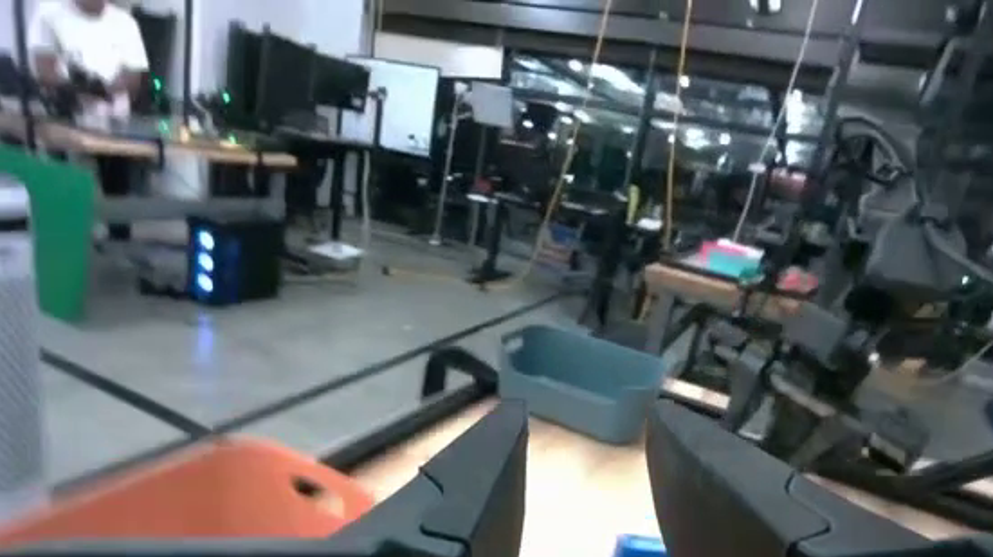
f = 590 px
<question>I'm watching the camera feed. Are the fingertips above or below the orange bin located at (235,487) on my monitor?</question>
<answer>In the image, the fingertips are above the orange bin located at (235,487).</answer>
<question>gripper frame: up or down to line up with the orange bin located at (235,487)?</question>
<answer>Go down.</answer>
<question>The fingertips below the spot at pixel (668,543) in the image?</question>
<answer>No.</answer>
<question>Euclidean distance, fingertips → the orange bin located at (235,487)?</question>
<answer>Around 38 centimeters, I'd say.</answer>
